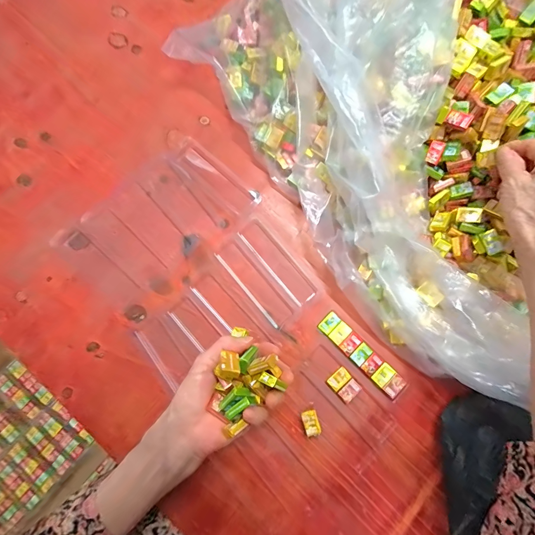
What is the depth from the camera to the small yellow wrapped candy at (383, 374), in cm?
35.3
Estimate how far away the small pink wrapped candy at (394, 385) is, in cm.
35.2
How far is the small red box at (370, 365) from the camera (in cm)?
35.5
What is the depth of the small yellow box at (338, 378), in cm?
35.4
